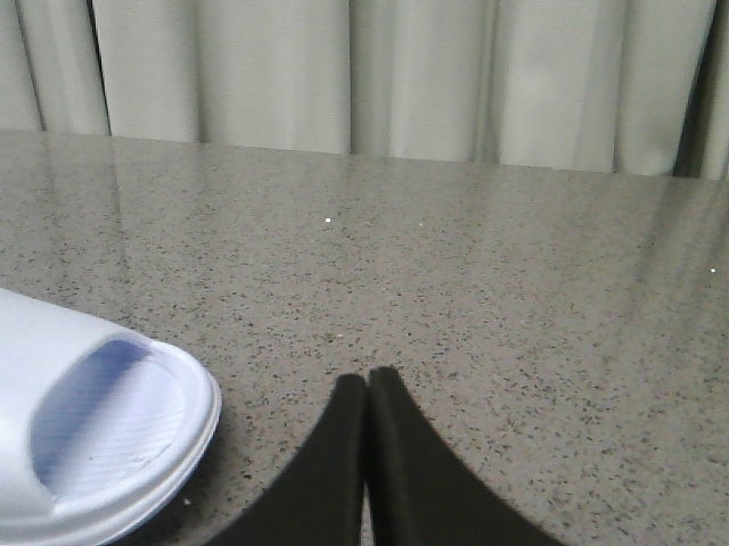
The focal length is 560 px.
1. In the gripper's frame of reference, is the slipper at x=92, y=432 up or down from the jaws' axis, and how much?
down by 4.9 centimetres
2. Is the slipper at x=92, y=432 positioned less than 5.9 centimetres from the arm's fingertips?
no
